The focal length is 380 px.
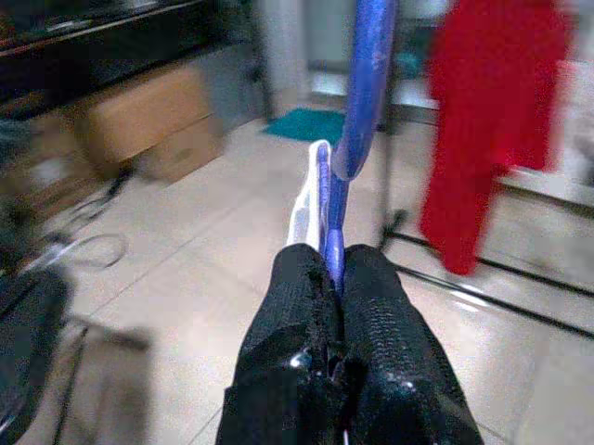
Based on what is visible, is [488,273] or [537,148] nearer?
[537,148]

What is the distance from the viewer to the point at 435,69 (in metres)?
0.876

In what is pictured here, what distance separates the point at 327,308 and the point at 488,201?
862mm

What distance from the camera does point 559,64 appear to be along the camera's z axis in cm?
59.3

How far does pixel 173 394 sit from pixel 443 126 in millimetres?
948

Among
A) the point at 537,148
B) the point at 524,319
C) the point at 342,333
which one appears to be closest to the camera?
the point at 342,333

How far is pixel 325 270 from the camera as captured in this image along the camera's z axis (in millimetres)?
81

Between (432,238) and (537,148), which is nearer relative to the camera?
(537,148)

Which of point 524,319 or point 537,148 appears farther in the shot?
point 524,319

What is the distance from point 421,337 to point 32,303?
0.968 m

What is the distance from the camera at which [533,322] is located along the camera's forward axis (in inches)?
36.61

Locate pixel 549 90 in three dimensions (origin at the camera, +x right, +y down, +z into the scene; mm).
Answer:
(429, -216, 616)

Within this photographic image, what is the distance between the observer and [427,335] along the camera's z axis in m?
0.065

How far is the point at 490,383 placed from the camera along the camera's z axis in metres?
0.844

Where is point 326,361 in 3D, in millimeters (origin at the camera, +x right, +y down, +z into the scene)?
(5, 23, 61)

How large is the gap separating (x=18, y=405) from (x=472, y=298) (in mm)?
1022

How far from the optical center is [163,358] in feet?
3.406

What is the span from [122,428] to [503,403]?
2.931 ft

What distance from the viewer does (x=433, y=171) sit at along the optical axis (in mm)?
963

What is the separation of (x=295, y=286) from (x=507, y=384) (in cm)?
97.7

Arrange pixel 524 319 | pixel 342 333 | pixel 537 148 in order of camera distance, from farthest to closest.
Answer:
pixel 524 319
pixel 537 148
pixel 342 333

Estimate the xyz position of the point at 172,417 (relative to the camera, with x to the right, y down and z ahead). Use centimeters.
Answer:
(-29.8, 48.6, 90.5)

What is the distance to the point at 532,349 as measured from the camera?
88.5 cm
